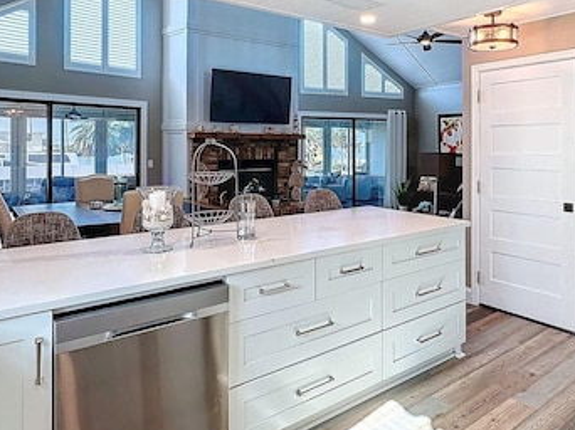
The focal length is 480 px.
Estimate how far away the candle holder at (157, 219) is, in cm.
228.3
